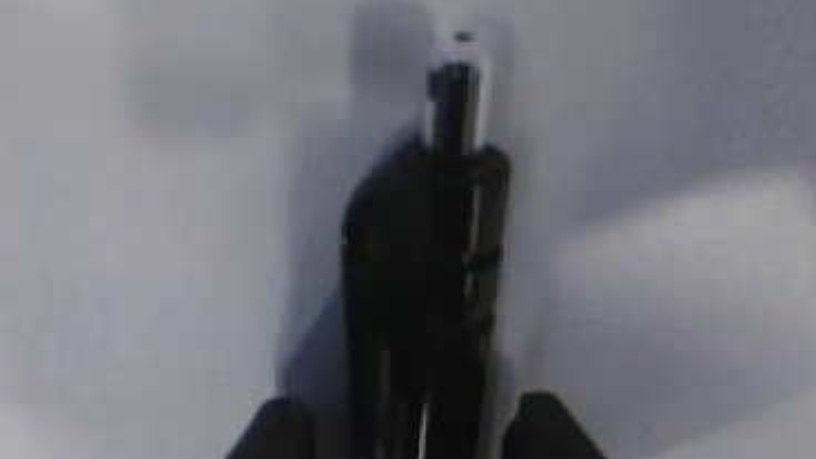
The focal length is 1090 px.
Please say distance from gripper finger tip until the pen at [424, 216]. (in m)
Around 0.032 m, I'd say.
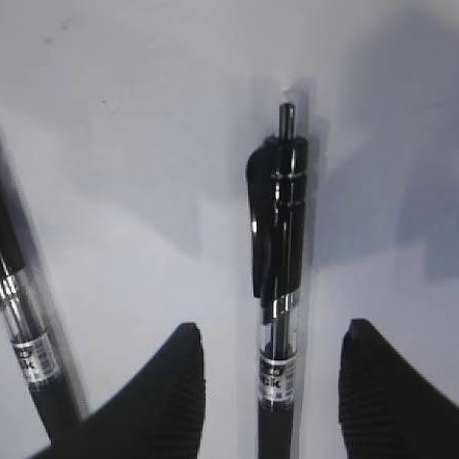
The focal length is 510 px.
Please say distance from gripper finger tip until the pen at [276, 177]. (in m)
Around 0.040 m, I'd say.
